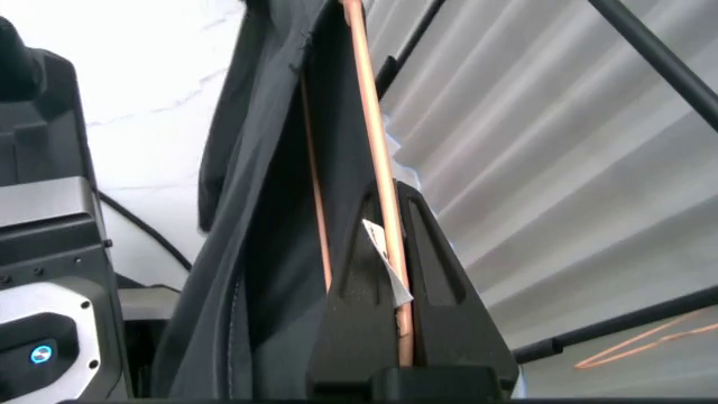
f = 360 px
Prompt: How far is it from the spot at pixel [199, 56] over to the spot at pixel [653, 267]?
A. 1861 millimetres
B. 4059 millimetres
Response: A

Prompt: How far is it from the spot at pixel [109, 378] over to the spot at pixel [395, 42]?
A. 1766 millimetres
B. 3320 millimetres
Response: A

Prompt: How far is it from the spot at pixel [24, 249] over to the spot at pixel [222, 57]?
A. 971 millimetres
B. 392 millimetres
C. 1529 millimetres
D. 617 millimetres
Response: C

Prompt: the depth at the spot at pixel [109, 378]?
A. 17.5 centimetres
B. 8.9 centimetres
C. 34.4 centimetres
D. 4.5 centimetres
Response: C

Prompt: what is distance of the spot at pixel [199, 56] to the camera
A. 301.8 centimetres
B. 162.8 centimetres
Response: B

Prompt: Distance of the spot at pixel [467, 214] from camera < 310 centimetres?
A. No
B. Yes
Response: B

